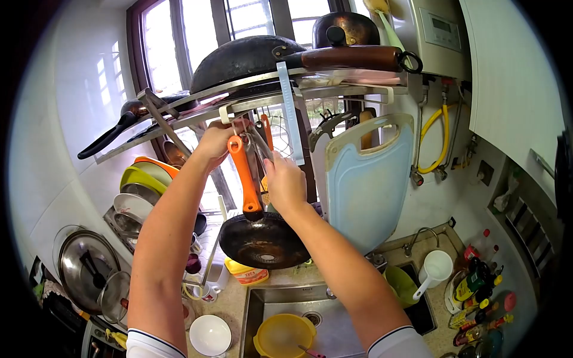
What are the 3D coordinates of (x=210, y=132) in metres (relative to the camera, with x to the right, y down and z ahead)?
(-0.156, -0.086, 0.330)

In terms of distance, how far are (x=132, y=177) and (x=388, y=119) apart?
0.662 meters

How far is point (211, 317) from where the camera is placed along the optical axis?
0.526m

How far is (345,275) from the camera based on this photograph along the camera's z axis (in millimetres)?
252

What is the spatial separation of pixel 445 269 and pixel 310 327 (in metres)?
0.648

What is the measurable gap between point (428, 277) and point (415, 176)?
41.6 centimetres

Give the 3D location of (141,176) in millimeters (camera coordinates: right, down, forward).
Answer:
(-430, 0, 403)

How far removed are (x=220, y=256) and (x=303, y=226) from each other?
75.9cm

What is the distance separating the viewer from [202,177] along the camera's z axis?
307 millimetres

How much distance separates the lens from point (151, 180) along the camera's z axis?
410 mm

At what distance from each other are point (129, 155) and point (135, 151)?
6.0 cm

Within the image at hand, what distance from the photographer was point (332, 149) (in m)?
0.257

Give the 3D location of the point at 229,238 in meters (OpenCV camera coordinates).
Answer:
(-0.151, 0.154, 0.421)

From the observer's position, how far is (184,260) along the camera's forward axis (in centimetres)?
23.1

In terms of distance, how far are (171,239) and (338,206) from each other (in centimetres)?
28.1

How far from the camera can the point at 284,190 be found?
0.340 meters

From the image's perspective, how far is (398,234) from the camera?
72.0cm

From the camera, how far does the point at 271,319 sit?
2.198ft
